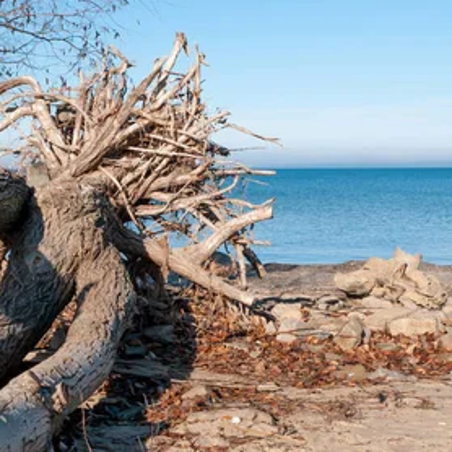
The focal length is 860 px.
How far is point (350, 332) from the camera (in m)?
6.662
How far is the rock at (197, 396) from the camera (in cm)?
519.9
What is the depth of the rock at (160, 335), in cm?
662.9
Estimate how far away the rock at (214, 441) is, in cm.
444.1
